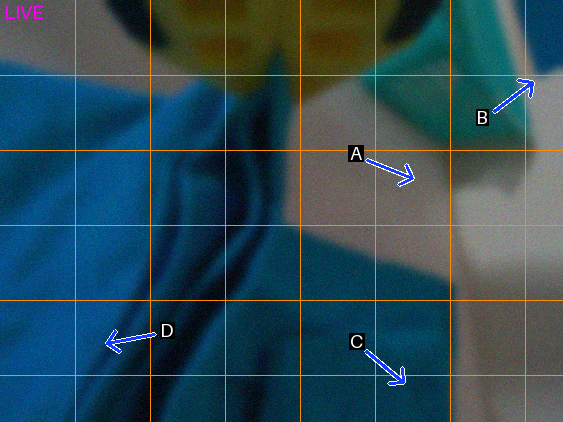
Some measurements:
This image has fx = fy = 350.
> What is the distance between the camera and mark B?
Around 45.6 centimeters.
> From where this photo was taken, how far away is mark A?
Around 41.3 centimeters.
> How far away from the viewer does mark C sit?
Around 27.4 centimeters.
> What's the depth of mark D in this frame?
Around 12.9 centimeters.
